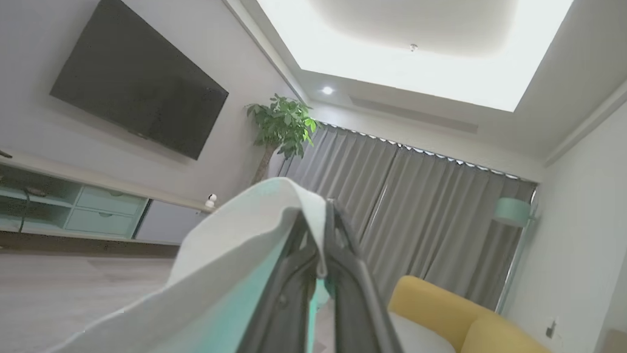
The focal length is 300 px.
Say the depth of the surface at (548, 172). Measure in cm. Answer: 290.7 cm
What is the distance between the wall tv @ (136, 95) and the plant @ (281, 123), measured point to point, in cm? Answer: 143.8 cm
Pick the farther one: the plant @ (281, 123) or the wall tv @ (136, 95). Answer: the plant
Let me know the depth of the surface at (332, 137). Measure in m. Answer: 3.980 m
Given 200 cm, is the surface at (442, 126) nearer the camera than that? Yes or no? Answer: no
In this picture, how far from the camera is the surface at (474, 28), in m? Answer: 2.105 m
